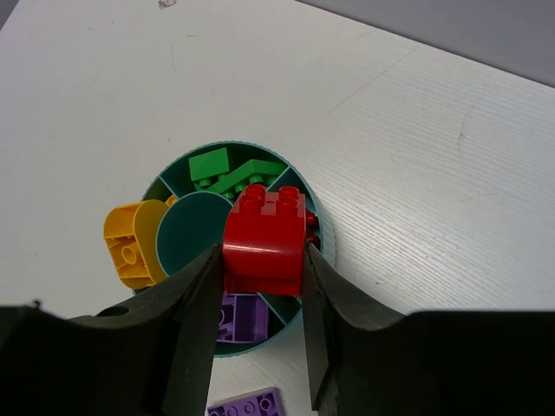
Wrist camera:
Looking at the round teal bowl at 193,223 and the red lego at 264,231, the camera sits closer to the red lego.
The estimated width of the red lego at 264,231 is 3.2cm.
